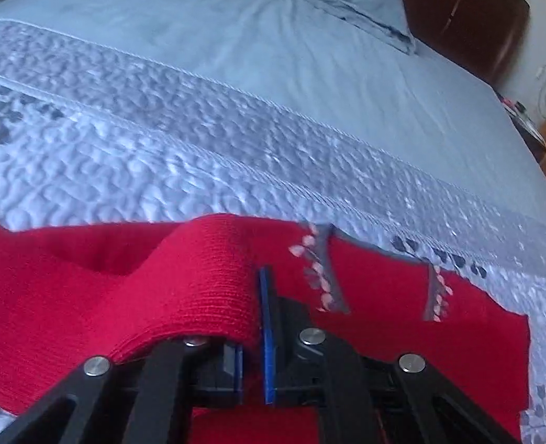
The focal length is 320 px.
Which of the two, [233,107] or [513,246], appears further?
[513,246]

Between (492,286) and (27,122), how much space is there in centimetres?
65.0

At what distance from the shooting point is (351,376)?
0.065 m

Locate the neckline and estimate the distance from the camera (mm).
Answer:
(320, 270), 312 mm

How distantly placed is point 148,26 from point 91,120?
0.941ft

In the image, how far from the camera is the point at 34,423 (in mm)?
43

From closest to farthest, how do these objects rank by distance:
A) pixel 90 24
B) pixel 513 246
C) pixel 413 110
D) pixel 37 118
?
1. pixel 37 118
2. pixel 90 24
3. pixel 513 246
4. pixel 413 110

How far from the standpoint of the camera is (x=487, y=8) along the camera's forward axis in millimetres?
1105

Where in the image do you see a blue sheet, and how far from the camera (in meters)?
(252, 34), 0.587 meters

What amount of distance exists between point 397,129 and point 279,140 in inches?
11.47

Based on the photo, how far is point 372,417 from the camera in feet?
0.175

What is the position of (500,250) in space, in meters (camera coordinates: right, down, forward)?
(0.404, 0.059, 0.467)

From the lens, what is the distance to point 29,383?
4.07 inches

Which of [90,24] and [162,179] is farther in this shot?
[90,24]

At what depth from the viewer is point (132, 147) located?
0.988ft

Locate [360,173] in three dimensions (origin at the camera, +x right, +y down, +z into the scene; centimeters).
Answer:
(12.5, -6.7, 44.3)

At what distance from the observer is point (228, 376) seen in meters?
0.071

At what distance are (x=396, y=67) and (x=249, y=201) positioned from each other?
0.725 metres

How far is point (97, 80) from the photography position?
1.108 feet
